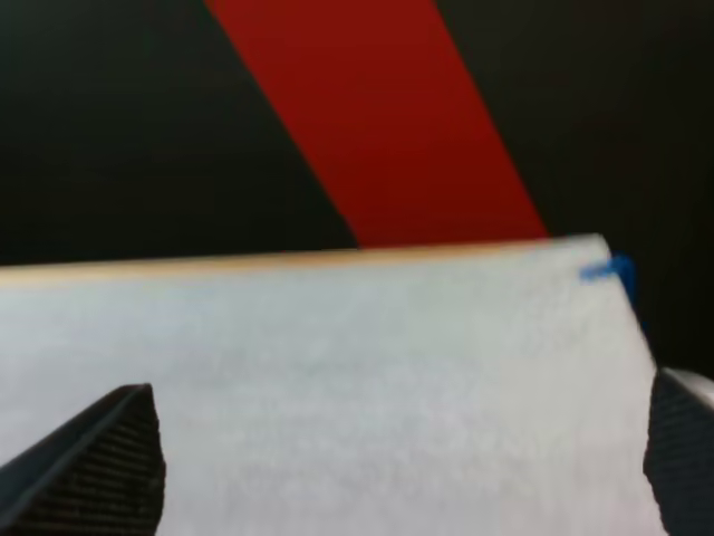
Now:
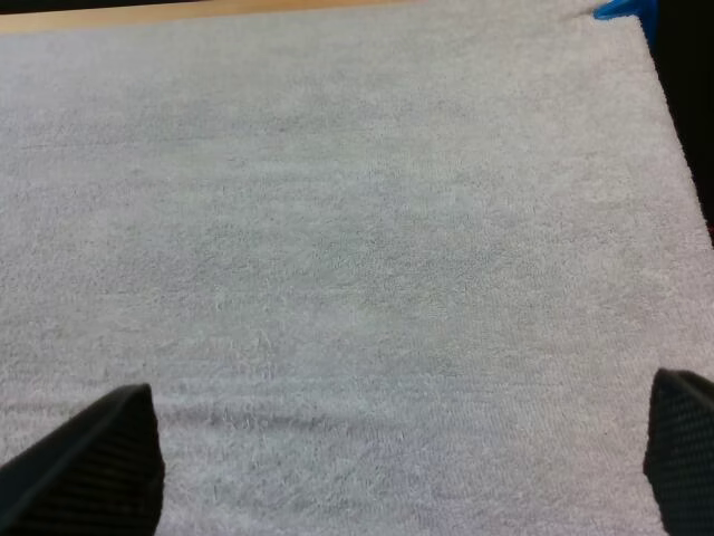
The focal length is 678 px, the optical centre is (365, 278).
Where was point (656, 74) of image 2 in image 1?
[639, 329]
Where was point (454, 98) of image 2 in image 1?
[462, 348]
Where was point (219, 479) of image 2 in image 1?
out of view
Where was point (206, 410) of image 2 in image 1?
out of view
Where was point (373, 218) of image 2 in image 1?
[392, 462]
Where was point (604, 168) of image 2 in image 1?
[600, 417]
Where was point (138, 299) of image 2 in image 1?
out of view
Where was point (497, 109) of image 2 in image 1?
[500, 359]
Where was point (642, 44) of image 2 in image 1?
[624, 301]
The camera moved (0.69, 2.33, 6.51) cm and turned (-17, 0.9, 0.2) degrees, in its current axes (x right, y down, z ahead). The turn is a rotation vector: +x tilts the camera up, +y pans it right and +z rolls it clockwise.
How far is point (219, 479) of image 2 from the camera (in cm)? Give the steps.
Match in image 1: out of view, so can't triangulate
Estimated depth ~ 35.2 cm
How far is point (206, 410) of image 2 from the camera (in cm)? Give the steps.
Match in image 1: out of view, so can't triangulate
Estimated depth ~ 38.1 cm
